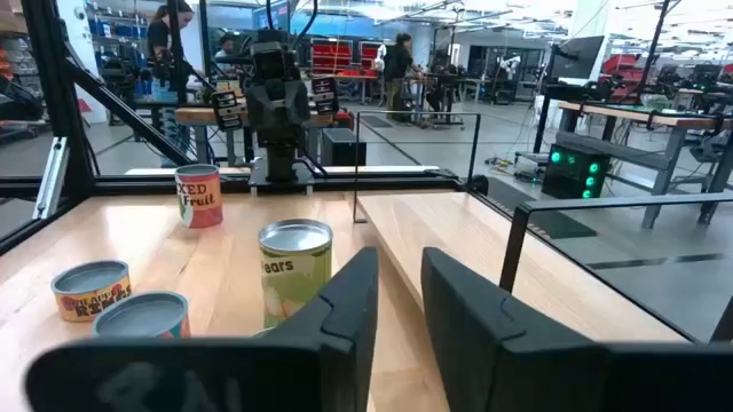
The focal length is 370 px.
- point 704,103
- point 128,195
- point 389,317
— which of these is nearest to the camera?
point 389,317

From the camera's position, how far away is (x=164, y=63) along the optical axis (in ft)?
7.03

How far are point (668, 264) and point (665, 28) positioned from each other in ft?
8.80

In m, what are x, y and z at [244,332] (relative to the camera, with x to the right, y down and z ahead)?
(-0.116, 0.121, 0.353)

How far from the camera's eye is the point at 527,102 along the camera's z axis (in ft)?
15.53

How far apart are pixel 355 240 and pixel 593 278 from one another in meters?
0.30

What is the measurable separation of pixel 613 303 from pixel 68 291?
527 mm

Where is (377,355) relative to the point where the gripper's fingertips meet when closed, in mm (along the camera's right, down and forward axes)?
(0, 116, 223)

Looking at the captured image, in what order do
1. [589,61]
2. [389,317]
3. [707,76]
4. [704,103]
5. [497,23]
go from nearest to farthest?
[389,317], [704,103], [707,76], [589,61], [497,23]

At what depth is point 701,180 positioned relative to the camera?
3091 mm

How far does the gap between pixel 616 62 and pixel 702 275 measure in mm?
2383

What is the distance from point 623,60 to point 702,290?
102.70 inches

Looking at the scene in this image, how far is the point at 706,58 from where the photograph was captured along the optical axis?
351.2 centimetres

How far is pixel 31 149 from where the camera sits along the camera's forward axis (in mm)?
3802

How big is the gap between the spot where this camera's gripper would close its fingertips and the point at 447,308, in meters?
0.03

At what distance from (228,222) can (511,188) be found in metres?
3.40

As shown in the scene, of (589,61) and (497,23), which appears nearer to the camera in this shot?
(589,61)

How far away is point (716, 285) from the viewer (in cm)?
216.1

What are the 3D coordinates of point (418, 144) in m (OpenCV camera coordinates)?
(0.521, -0.601, 3.638)

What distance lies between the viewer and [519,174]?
4.00m

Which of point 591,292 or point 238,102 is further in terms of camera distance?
point 238,102

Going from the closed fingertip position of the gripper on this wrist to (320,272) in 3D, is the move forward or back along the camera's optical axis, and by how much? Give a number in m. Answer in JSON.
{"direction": "forward", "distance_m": 0.193}

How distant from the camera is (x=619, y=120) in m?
3.39

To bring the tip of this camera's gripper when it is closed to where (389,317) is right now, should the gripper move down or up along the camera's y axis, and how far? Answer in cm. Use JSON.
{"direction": "down", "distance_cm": 9.7}

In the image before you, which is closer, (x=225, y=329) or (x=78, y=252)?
(x=225, y=329)

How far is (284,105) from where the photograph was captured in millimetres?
525

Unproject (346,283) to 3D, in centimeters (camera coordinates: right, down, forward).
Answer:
(-0.4, 1.6, 7.9)
